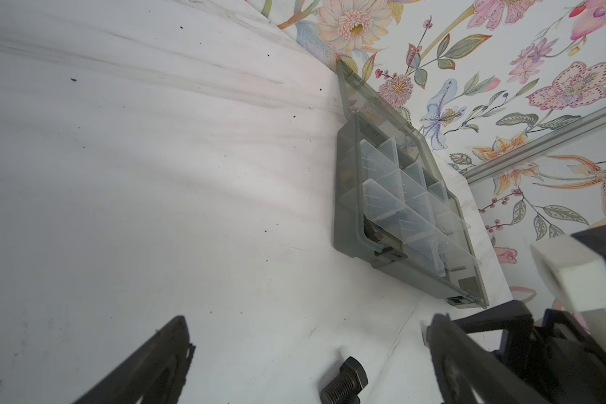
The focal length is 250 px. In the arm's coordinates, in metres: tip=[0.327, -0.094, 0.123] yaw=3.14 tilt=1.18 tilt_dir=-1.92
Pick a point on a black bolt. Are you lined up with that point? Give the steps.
Black bolt: at (348, 382)
Spot straight below the gripper: (209, 345)
Gap right in the image: about 0.117 m
Gap up in the image: about -0.022 m
Image right, in the arm's axes = (cos(yaw), sin(yaw)) = (cos(3.14), sin(3.14)) = (-1.000, 0.002)
Image up, in the arm's axes = (-sin(yaw), cos(yaw)) = (-0.002, -1.000)
Move = gap right * image right + gap up * image up = 0.117 * (-1.000, 0.002) + (-0.022) * (-0.002, -1.000) = (-0.117, 0.022) m
New position = tip + move = (0.327, -0.094) + (-0.117, 0.022) = (0.210, -0.072) m
Distance to move = sqrt((-0.117)^2 + 0.022^2) = 0.119 m
Lined up (within 0.02 m)? 0.119 >= 0.02, so no
